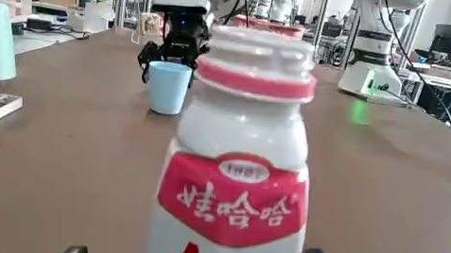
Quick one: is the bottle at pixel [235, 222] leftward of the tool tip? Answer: No.
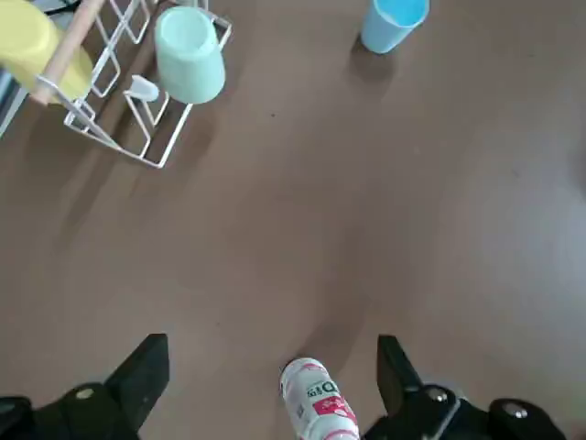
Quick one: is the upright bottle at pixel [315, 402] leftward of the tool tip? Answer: No.
